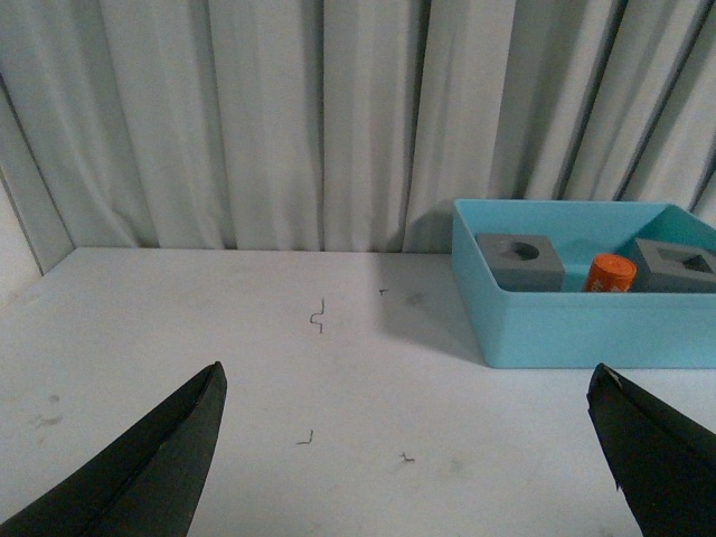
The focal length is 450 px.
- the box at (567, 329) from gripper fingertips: 0.395 metres
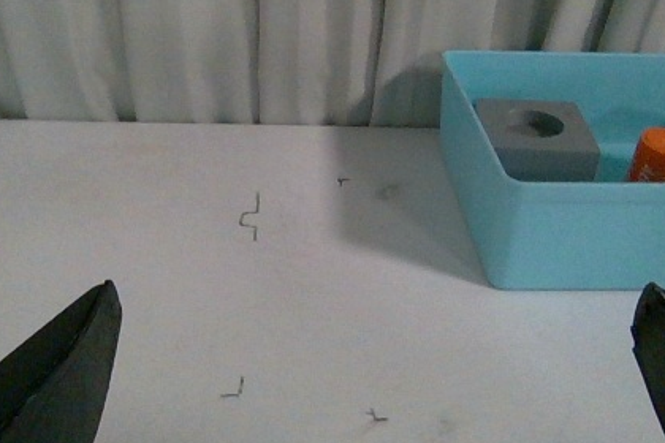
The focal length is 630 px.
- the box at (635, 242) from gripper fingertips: 0.412 metres
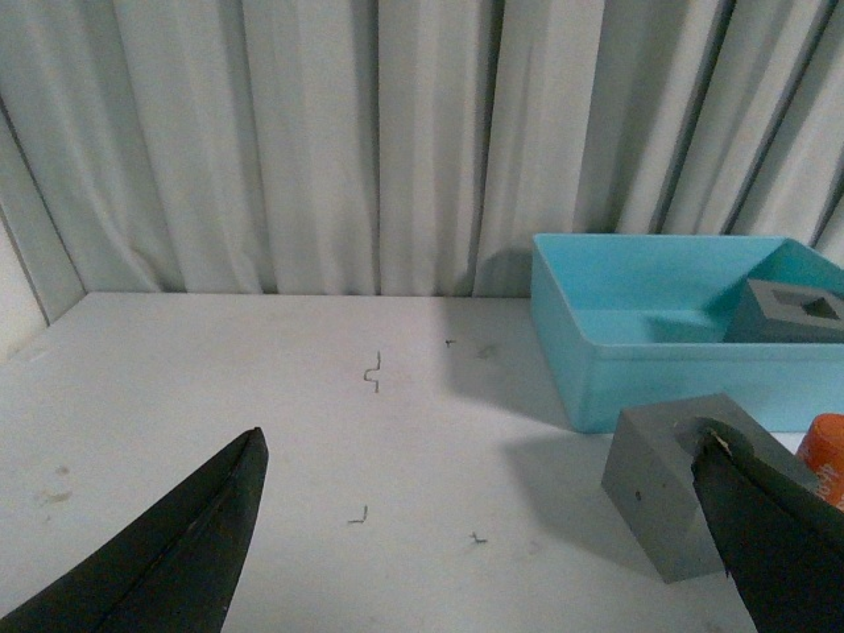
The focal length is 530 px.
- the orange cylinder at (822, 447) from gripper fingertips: 0.382 metres
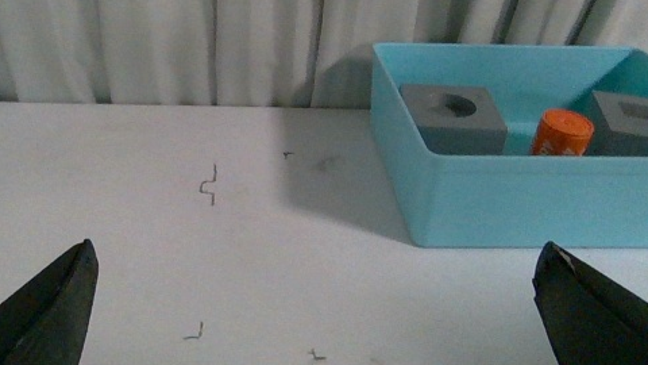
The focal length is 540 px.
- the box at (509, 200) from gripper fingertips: 0.394 metres
